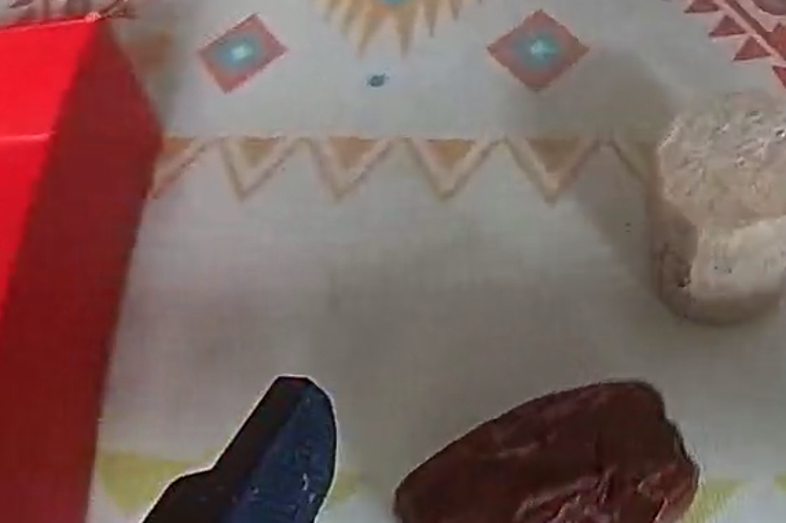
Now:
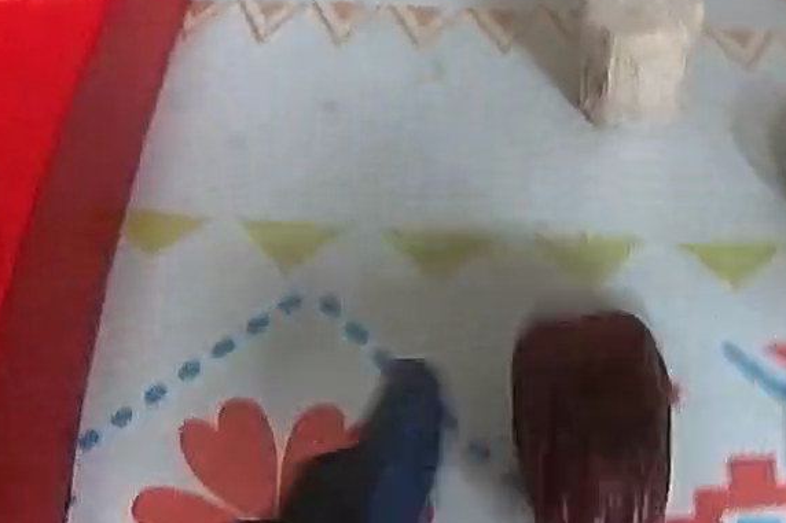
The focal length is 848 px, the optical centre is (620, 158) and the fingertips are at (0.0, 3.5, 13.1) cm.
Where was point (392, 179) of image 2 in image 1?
[415, 407]
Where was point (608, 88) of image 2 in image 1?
[693, 287]
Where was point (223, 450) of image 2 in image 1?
out of view
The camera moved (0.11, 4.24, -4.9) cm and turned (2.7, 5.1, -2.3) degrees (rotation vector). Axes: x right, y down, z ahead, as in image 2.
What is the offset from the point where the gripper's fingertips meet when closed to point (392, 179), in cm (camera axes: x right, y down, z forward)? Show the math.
Same point in image 1: (415, 407)
Lens distortion: large, but it mostly cancels out here
Corrected for the turn = (415, 407) rotated by (-2.7, -5.1, 2.3) degrees = (318, 448)
Shift in y = 448 - 179 = 269 px
Pixels from centre = 448 - 158 = 290 px
Depth = (focal length * move down - pixels from centre * move ahead) / shift = (848 * 4.24 - 290 * (-4.9)) / 269 = (3595.52 - (-1421)) / 269 = 5016.52 / 269 = 18.6 cm
Right of the camera: about -5.2 cm
Down from the camera: about 0.5 cm
From the fingertips = (right, down, depth) - fingertips = (-5.2, 0.5, 18.6) - (0.0, 3.5, 13.1) = (-5.2, -3.0, 5.5) cm
Between the fingers? no
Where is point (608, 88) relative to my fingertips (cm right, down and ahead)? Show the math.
Same point in image 1: (693, 287)
Lens distortion: small
Corrected for the turn = (693, 287) rotated by (-2.7, -5.1, 2.3) degrees = (612, 329)
Shift in y = 329 - 88 = 241 px
Pixels from centre = 329 - 158 = 171 px
Depth = (focal length * move down - pixels from centre * move ahead) / shift = (848 * 4.24 - 171 * (-4.9)) / 241 = (3595.52 - (-837.9)) / 241 = 4433.42 / 241 = 18.4 cm
Right of the camera = (x - centre x) * depth / focal length = (608 - 620) * 18.4 / 848 = -0.3 cm
Down from the camera = (y - centre y) * depth / focal length = (88 - 158) * 18.4 / 848 = -1.5 cm
From the fingertips = (right, down, depth) - fingertips = (-0.3, -1.5, 18.4) - (0.0, 3.5, 13.1) = (-0.3, -5.0, 5.3) cm
Between the fingers? no
